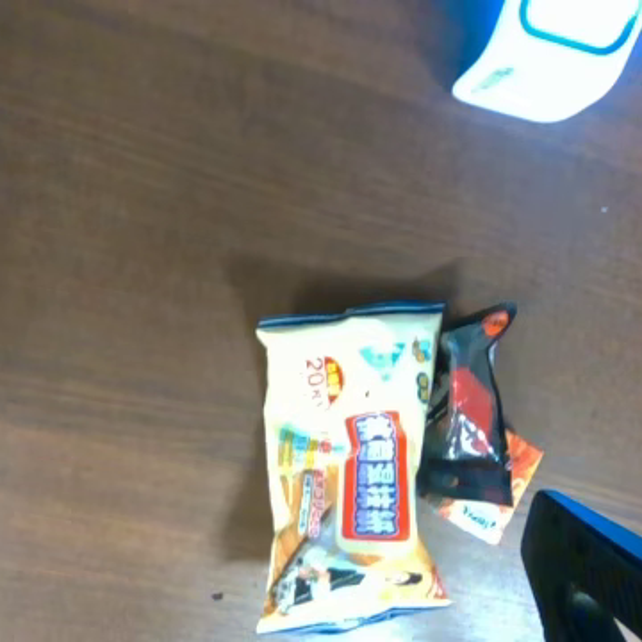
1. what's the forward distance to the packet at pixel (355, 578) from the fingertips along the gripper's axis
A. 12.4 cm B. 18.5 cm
B.
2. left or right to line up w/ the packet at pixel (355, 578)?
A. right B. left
A.
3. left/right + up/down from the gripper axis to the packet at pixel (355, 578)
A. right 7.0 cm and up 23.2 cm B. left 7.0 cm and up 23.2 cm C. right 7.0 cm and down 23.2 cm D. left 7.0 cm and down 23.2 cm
C.
